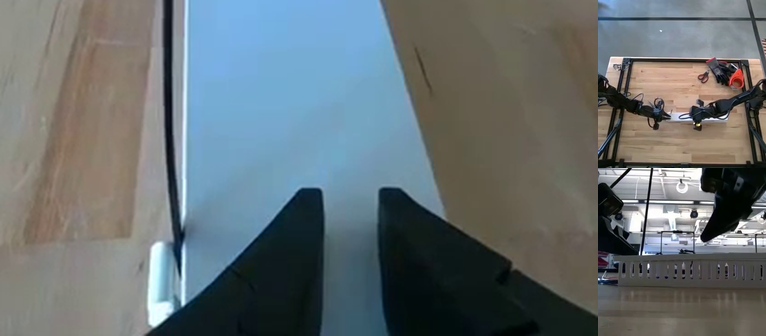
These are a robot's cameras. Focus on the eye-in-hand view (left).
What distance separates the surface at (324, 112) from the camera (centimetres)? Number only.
12.7
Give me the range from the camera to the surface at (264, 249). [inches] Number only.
3.2
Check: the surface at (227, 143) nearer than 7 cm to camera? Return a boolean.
False
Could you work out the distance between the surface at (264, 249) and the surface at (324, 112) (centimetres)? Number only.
5.3
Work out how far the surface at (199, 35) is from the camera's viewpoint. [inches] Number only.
5.5
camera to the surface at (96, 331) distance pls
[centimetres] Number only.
13.8
